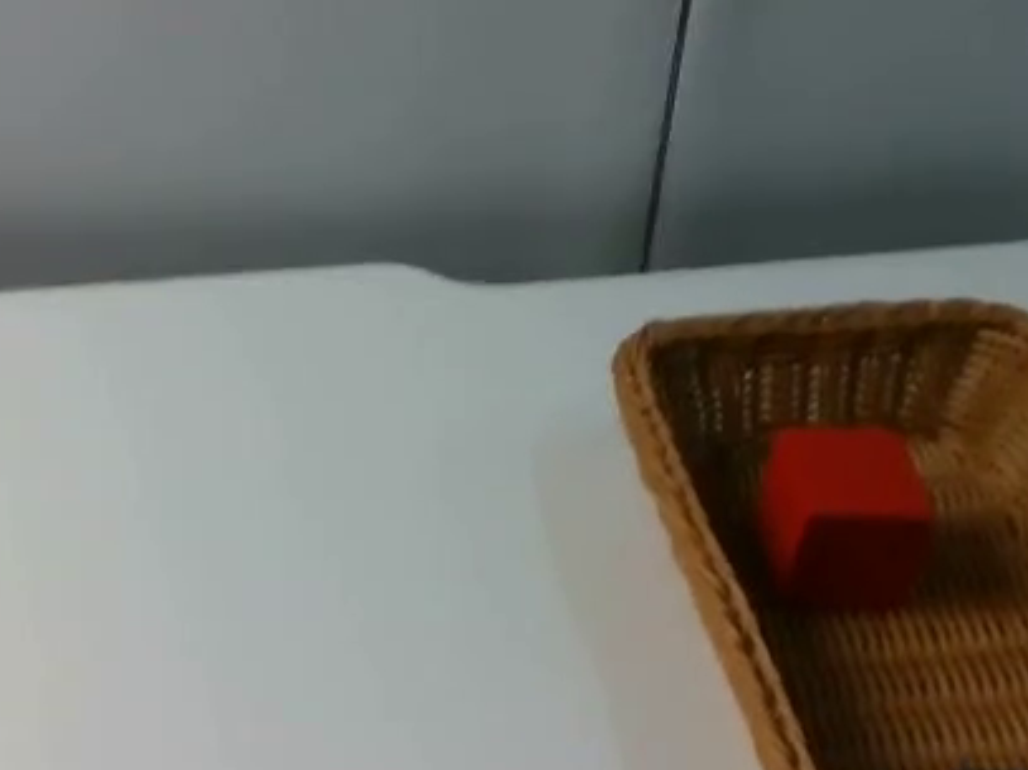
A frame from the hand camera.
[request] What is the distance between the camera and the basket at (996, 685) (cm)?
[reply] The camera is 59.1 cm from the basket at (996, 685).
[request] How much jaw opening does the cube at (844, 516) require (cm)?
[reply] 6.5 cm wide.
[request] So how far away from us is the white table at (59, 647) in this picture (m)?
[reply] 0.610 m from the camera.
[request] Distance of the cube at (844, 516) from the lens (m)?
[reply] I'd estimate 0.584 m.
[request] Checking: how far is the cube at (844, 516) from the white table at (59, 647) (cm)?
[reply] About 30.6 cm.
